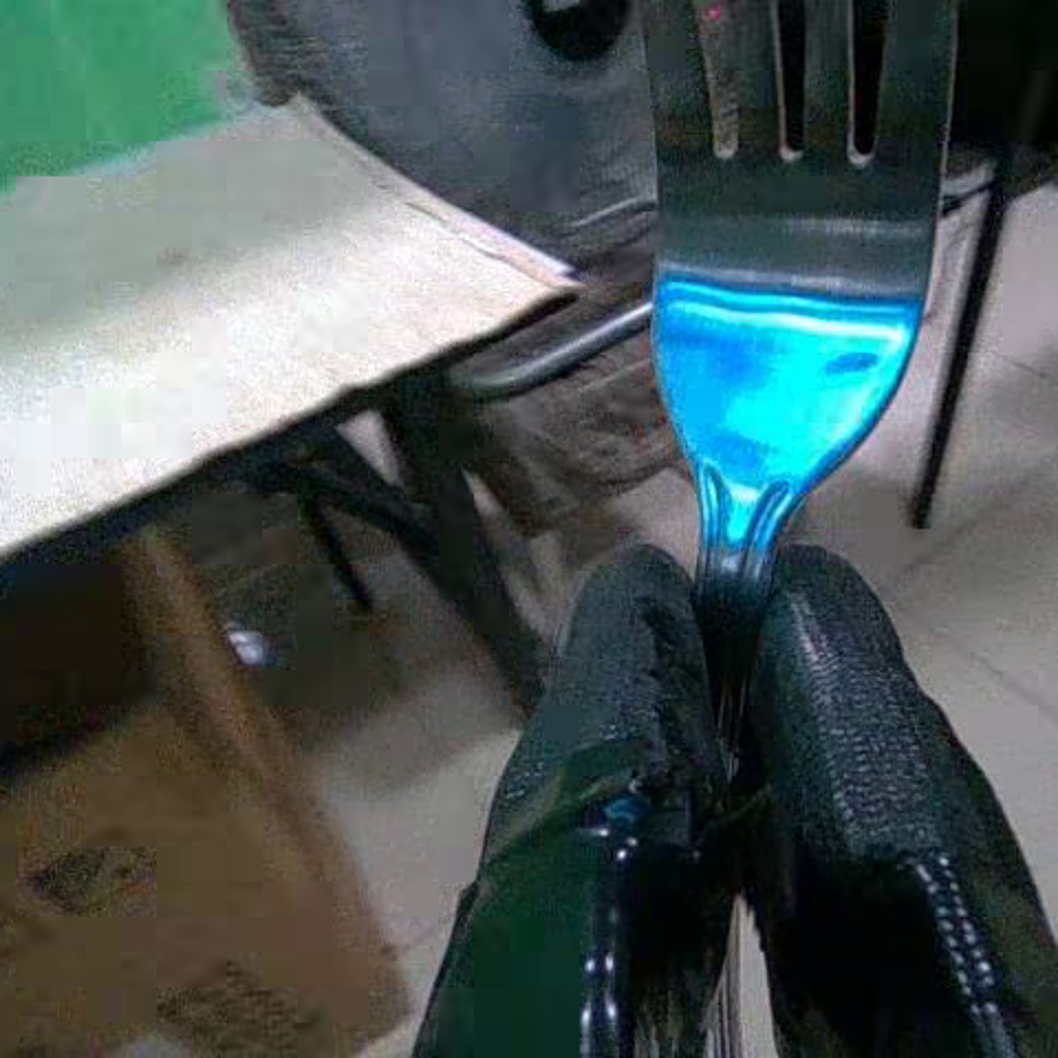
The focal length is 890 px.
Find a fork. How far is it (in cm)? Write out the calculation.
Pixel: (799, 243)
Endpoints: (657, 364), (904, 364)
Apparent span = 904 − 657 = 247 px
Actual span ≈ 3.1 cm
Depth = focal length × actual span / apparent span = 890 × 3.1 / 247 = 11.2 cm
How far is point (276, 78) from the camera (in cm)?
58.2
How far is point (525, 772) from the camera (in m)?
0.07
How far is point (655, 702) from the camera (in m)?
0.07
